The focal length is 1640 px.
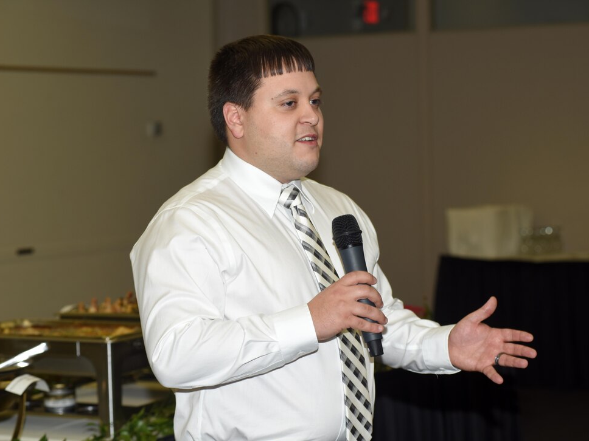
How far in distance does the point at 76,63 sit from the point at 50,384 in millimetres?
7452

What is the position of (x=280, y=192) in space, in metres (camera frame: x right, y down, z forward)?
(-0.03, -0.06, 3.53)

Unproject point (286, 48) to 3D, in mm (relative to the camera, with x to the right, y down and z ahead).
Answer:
(-16, -355, 3393)

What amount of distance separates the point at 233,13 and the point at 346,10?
3.85 feet

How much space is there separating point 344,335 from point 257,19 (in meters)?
12.4

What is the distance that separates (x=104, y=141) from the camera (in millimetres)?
13228

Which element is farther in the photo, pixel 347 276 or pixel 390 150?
pixel 390 150

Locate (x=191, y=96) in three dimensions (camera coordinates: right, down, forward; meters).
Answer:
(-0.94, -1.13, 14.95)

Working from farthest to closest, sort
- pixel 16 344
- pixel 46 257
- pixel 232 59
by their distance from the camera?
pixel 46 257
pixel 16 344
pixel 232 59

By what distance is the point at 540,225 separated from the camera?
14412 millimetres

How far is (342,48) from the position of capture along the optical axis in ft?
50.3

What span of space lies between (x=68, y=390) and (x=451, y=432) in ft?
5.06

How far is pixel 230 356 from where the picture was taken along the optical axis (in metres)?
2.82

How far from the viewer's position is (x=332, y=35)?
50.6ft

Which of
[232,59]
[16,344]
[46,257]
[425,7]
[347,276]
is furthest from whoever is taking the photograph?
[425,7]

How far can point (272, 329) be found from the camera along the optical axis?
2887 millimetres

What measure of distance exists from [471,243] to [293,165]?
8102 mm

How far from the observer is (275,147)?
3.38 m

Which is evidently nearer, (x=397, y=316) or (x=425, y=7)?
(x=397, y=316)

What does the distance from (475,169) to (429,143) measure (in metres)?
0.52

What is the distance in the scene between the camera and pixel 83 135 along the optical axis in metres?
12.8

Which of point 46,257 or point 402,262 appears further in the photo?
point 402,262

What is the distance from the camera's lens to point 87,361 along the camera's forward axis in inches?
202
